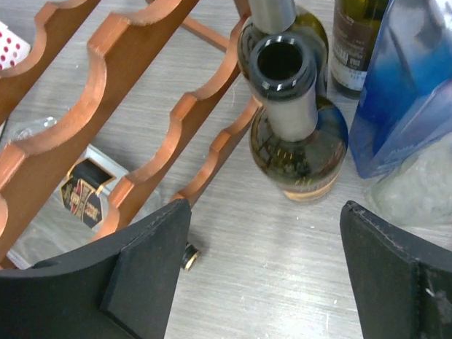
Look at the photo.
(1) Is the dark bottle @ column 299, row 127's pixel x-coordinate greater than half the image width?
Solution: Yes
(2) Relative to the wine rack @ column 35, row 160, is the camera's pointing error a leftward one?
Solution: No
